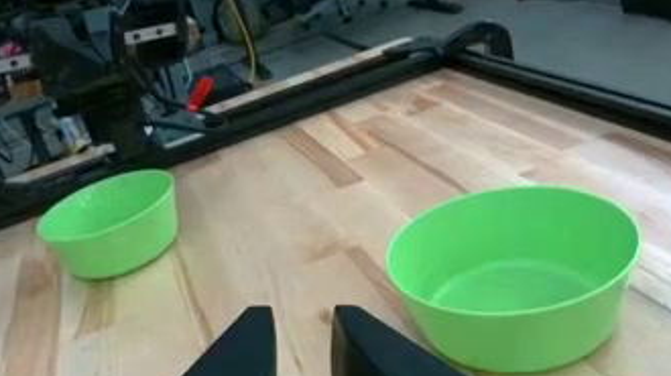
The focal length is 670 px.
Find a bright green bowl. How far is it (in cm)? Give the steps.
Position in the image: (129, 226)
Edge pixels: (54, 249), (176, 203)
Apparent size = √((176 - 54)² + (249 - 203)²) = 130 px
Real size ≈ 10.0 cm
Distance = focal length × real size / apparent size = 670 × 10.0 / 130 = 51.5 cm
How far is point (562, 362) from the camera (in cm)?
30.4
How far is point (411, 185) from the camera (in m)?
0.516
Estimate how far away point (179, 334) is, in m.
0.429
